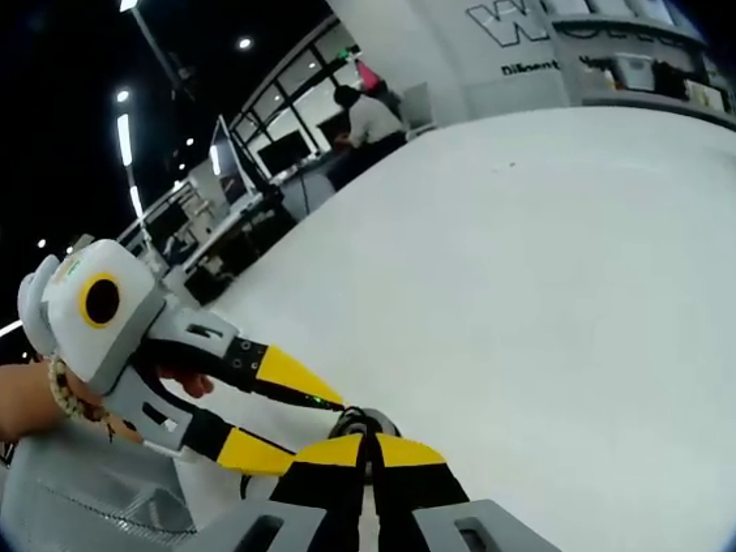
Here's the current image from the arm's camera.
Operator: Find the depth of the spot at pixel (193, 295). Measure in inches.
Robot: I'd say 120.1 inches.
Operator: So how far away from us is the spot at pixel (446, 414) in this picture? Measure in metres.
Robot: Close to 0.137 metres.
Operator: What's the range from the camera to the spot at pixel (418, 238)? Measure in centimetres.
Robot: It's 31.4 centimetres away.
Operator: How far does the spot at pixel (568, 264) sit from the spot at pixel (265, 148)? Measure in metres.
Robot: My estimate is 2.646 metres.
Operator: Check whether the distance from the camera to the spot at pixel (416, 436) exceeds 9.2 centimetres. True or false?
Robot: true
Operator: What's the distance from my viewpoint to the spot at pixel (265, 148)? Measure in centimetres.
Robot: Looks like 225.7 centimetres.
